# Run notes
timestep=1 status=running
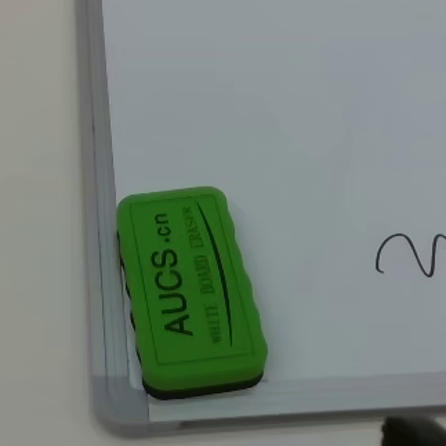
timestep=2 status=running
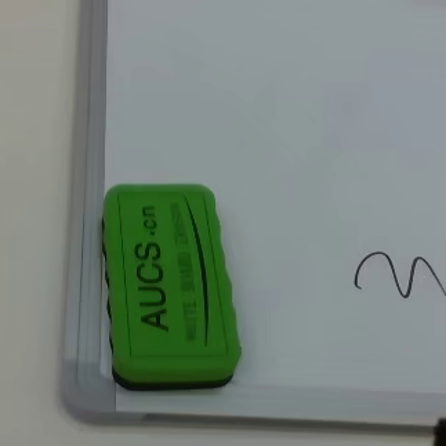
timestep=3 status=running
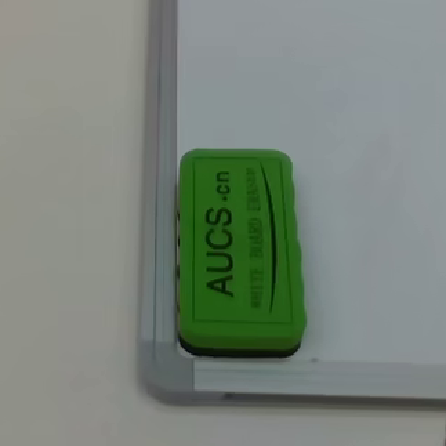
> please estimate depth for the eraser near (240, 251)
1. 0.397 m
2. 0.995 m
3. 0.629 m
1. 0.397 m
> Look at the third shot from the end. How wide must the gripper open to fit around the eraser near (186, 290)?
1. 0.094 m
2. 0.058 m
2. 0.058 m
